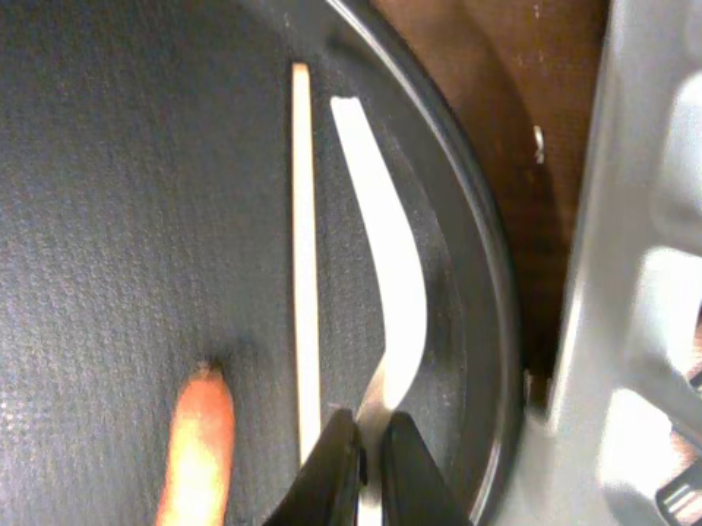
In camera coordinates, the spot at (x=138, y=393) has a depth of 17 centimeters.
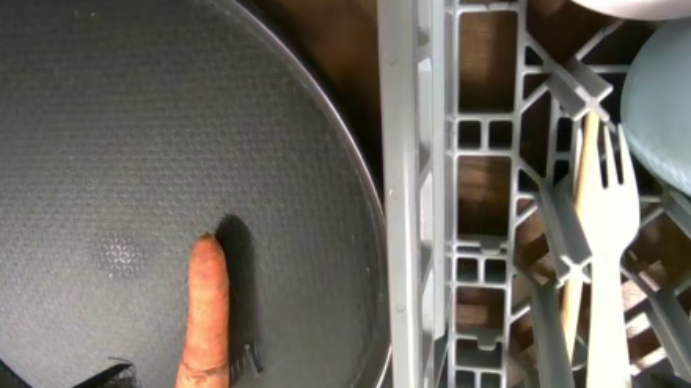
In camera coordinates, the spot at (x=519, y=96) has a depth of 21 centimeters.
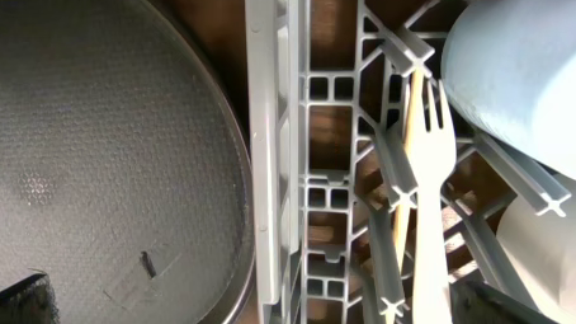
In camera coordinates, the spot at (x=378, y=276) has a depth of 20 centimeters.
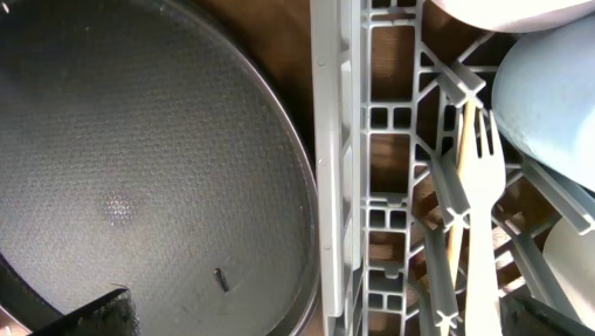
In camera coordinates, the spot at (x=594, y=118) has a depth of 12 centimeters.
